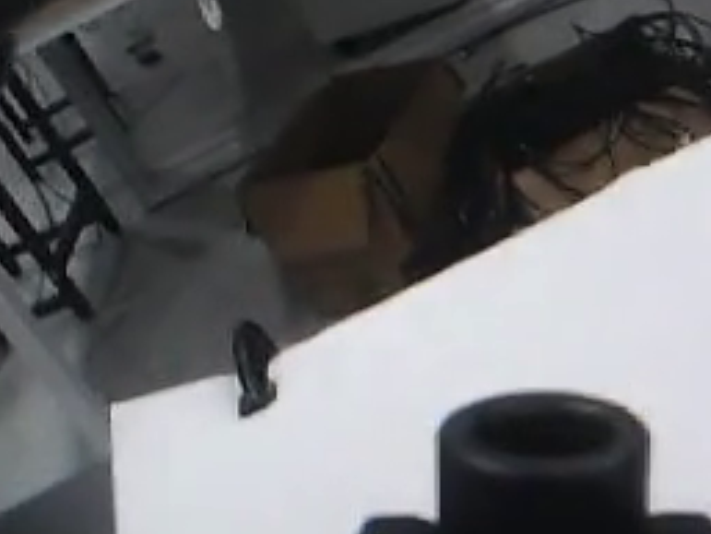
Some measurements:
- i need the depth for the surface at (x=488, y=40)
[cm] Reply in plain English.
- The distance between the lens and the surface at (x=488, y=40) is 295.3 cm.
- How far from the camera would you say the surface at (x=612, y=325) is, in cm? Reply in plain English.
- Measured from the camera, the surface at (x=612, y=325) is 63.3 cm away.
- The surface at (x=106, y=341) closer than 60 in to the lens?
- No
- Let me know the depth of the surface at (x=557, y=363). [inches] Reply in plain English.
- The distance between the lens and the surface at (x=557, y=363) is 24.8 in.
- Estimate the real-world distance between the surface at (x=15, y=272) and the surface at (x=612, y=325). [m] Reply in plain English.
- Straight-line distance, the surface at (x=15, y=272) to the surface at (x=612, y=325): 2.455 m.
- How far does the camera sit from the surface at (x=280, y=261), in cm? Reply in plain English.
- From where the picture was taken, the surface at (x=280, y=261) is about 223.7 cm away.
